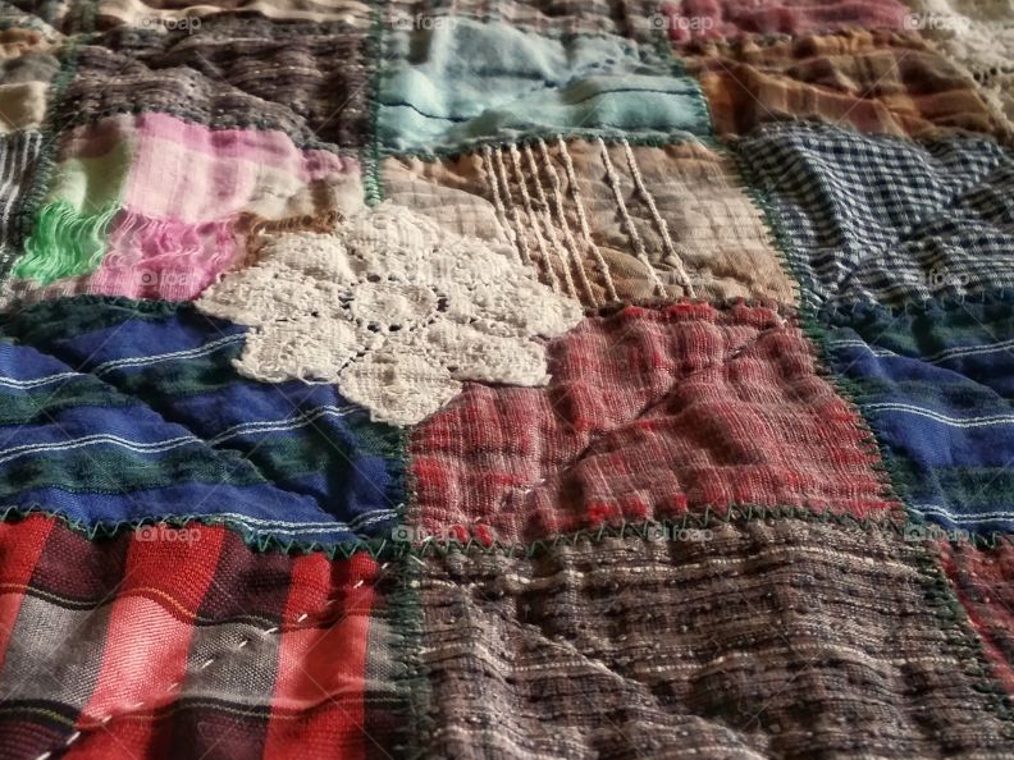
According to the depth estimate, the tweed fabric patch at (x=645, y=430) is 0.413m from the camera.
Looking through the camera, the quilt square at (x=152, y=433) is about 0.410m away.
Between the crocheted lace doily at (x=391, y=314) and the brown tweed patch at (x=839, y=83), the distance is 0.175m.
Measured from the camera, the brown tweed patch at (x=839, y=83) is 0.514m away.
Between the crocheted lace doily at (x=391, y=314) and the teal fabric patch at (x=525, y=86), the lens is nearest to the crocheted lace doily.
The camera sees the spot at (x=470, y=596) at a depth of 0.379m.
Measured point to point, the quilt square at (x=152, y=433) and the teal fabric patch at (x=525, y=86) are 0.187m apart.
